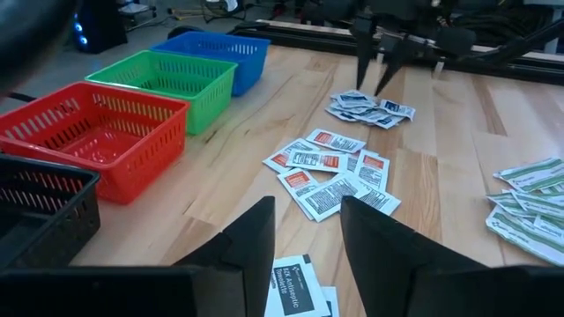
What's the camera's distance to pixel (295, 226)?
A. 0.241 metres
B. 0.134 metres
A. 0.241 metres
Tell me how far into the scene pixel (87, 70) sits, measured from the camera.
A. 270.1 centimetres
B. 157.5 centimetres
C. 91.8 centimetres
A. 270.1 centimetres
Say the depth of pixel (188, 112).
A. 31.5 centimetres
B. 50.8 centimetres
A. 31.5 centimetres
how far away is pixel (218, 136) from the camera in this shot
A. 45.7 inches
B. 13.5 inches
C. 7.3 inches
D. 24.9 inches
B. 13.5 inches
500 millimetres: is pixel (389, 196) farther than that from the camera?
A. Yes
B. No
B. No
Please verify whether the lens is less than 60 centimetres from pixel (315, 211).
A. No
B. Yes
B. Yes
